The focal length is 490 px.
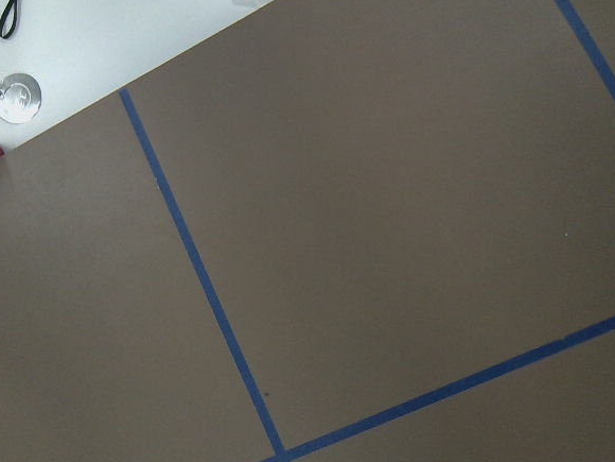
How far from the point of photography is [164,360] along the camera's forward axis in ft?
1.567

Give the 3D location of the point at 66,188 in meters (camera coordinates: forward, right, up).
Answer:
(0.505, -0.250, 0.044)

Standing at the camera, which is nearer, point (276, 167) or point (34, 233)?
point (276, 167)

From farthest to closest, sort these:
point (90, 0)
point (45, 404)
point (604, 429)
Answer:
1. point (90, 0)
2. point (45, 404)
3. point (604, 429)

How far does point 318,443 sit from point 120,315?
0.752 feet

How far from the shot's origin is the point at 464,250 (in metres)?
0.438

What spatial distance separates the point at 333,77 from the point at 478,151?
0.149m

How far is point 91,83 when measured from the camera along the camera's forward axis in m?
0.620

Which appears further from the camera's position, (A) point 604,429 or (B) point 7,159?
(B) point 7,159

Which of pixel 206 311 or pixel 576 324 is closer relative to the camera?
pixel 576 324

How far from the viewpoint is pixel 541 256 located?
42.7cm

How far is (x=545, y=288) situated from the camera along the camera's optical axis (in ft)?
1.396

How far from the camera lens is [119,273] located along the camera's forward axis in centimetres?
49.0

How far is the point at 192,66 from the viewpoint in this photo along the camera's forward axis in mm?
489

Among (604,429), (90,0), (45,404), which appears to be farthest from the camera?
(90,0)

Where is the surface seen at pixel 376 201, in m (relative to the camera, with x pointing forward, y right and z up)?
(0.453, 0.064, 0.027)

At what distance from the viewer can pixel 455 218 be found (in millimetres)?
441

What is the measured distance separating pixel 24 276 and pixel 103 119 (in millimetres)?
184

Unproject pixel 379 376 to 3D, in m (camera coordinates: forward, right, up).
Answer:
(0.444, 0.064, -0.131)

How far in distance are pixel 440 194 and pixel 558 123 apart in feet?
0.379

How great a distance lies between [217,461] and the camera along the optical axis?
0.464 metres

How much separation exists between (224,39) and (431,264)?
294 millimetres

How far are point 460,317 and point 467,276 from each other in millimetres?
36
